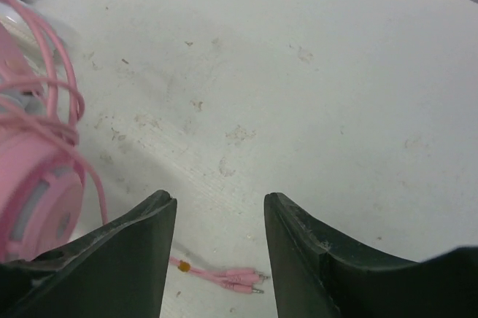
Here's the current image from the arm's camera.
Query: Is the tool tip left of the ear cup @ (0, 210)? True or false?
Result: false
